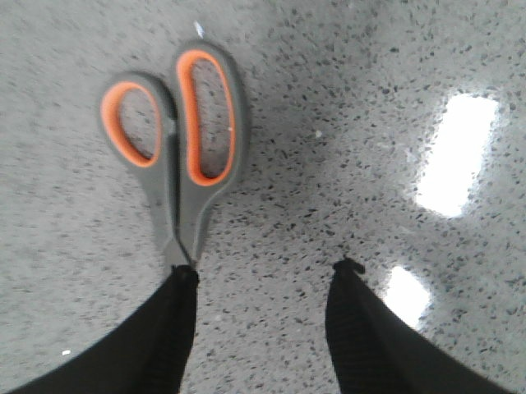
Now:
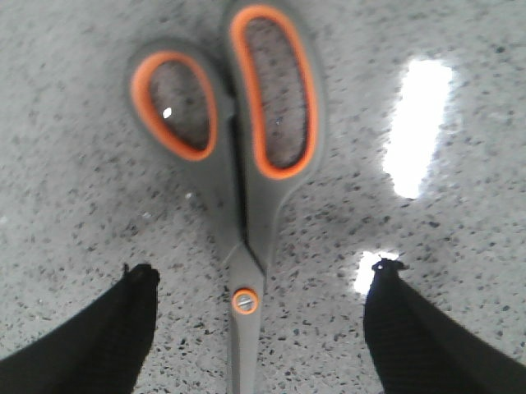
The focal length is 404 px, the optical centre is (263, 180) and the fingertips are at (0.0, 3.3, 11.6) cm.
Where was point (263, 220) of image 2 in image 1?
[191, 219]
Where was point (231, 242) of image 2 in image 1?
[165, 236]
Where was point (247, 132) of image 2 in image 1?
[183, 147]
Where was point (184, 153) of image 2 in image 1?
[136, 162]
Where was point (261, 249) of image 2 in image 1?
[189, 244]
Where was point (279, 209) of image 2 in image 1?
[203, 211]
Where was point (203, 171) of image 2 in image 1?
[148, 176]
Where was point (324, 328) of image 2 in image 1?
[239, 317]
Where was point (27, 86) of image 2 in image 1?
[32, 103]
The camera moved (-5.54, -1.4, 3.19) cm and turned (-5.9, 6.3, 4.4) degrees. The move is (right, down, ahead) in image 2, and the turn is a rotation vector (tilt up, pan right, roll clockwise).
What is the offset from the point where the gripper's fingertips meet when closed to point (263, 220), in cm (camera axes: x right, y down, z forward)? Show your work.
Match in image 1: (191, 219)
Lens distortion: small
With the camera's turn undone = (191, 219) rotated by (5.9, -6.3, -4.4) degrees = (146, 185)
Parallax in x = 146 − 263 = -117 px
Pixels from centre = 146 − 263 = -117 px
Depth = (focal length × move right − pixels from centre × move ahead) ÷ parallax = (404 × (-5.54) − (-117) × 3.19) ÷ (-117) = (-2238.16 − (-373.23)) ÷ (-117) = -1864.93 ÷ (-117) = 15.9 cm
Right of the camera = (x − centre x) × depth ÷ focal length = (263 − 263) × 15.9 ÷ 404 = 0.0 cm
Down from the camera = (y − centre y) × depth ÷ focal length = (220 − 180) × 15.9 ÷ 404 = 1.6 cm
From the fingertips = (right, down, depth) − fingertips = (0.0, 1.6, 15.9) − (0.0, 3.3, 11.6) = (0.0, -1.7, 4.3) cm
Between the fingers? no
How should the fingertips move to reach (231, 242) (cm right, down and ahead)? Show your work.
Match in image 1: (165, 236)
Lens distortion: small
With the camera's turn undone = (165, 236) rotated by (5.9, -6.3, -4.4) degrees = (121, 204)
Parallax in x = 121 − 231 = -110 px
Pixels from centre = 121 − 263 = -142 px
Depth = (focal length × move right − pixels from centre × move ahead) ÷ parallax = (404 × (-5.54) − (-142) × 3.19) ÷ (-110) = (-2238.16 − (-452.98)) ÷ (-110) = -1785.18 ÷ (-110) = 16.2 cm
Right of the camera = (x − centre x) × depth ÷ focal length = (231 − 263) × 16.2 ÷ 404 = -1.3 cm
Down from the camera = (y − centre y) × depth ÷ focal length = (242 − 180) × 16.2 ÷ 404 = 2.5 cm
From the fingertips = (right, down, depth) − fingertips = (-1.3, 2.5, 16.2) − (0.0, 3.3, 11.6) = (-1.3, -0.8, 4.6) cm
Between the fingers? no
